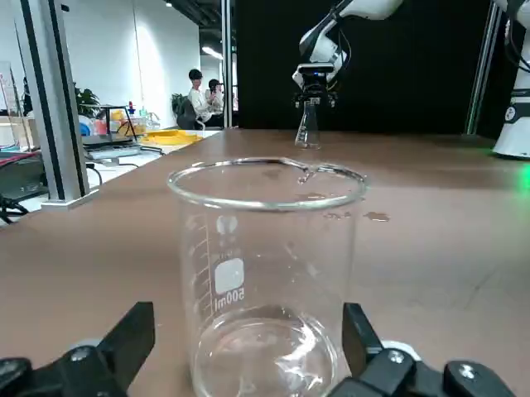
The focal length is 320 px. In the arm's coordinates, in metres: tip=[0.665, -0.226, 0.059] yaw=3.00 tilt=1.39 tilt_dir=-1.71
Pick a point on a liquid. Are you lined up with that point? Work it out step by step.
Liquid: at (266, 351)
Where the gripper would land if it went straight down: (251, 373)
Gap right in the picture ≈ 0.007 m
Gap up in the picture ≈ 0.011 m
Picture right, in the arm's axes = (cos(yaw), sin(yaw)) = (cos(3.00), sin(3.00)) = (-0.990, 0.141)
Picture up, in the arm's axes = (-sin(yaw), cos(yaw)) = (-0.141, -0.990)
Move = gap right × picture right + gap up × picture up = 0.007 × (-0.990, 0.141) + 0.011 × (-0.141, -0.990) = (-0.008, -0.010) m
New position = tip + move = (0.665, -0.226) + (-0.008, -0.010) = (0.657, -0.236) m
Length of the move = √((-0.008)² + (-0.010)²) = 0.013 m
Lined up (within 0.02 m)? 0.013 < 0.02, so yes
